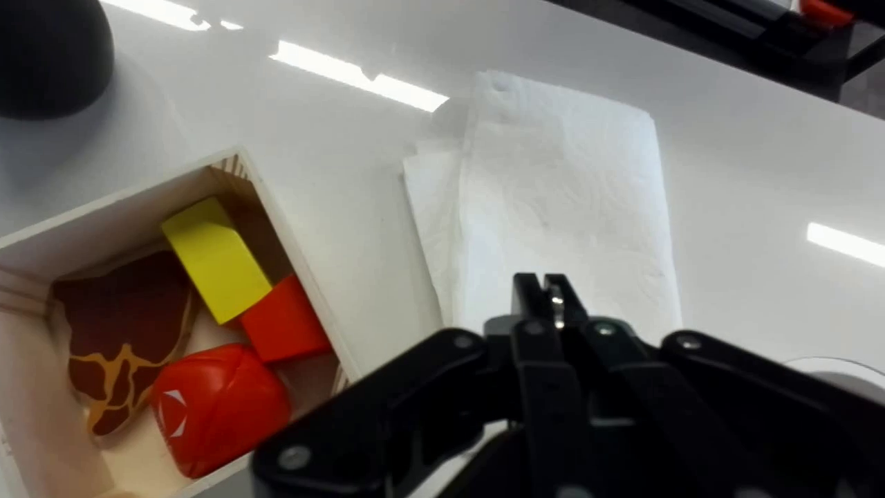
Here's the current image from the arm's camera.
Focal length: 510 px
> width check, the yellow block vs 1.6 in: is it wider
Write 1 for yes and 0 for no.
0
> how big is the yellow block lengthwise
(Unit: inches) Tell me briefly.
I make the yellow block about 2.3 in.
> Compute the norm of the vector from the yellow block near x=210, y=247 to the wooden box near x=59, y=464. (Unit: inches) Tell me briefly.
That's roughly 4.3 in.
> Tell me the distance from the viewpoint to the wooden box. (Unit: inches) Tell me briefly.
Close to 8.4 in.
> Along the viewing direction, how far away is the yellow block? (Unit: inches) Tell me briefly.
Depth: 9.8 in.
